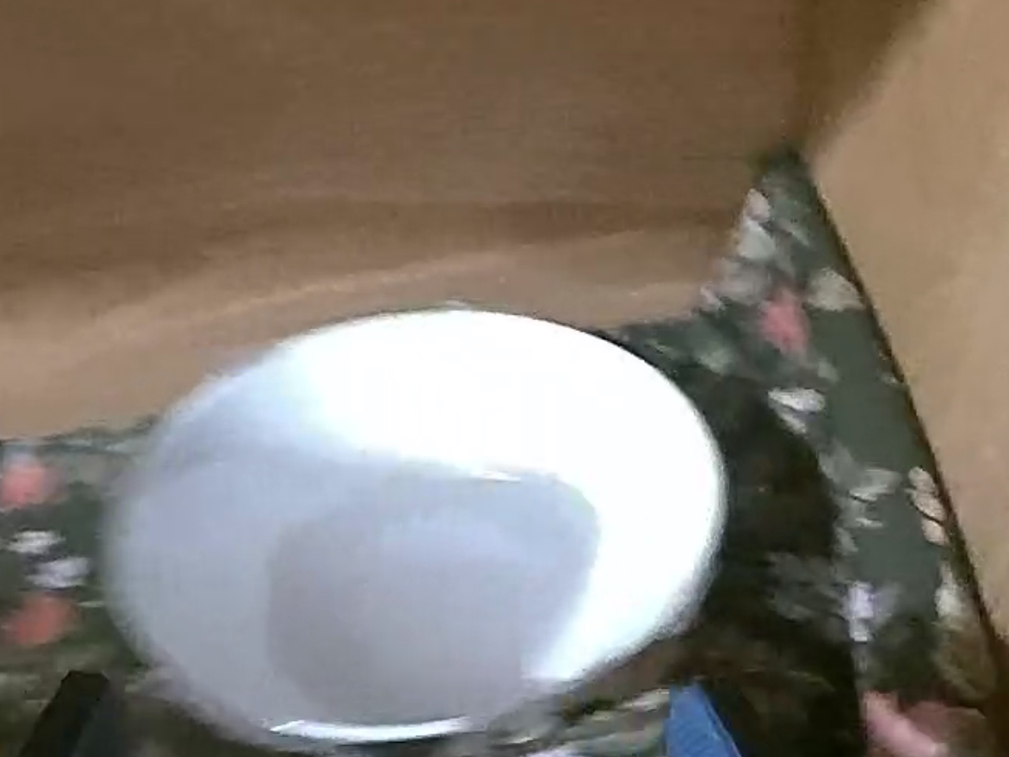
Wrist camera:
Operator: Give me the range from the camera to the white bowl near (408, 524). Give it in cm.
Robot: 27.3 cm
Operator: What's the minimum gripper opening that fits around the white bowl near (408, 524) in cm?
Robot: 14.2 cm
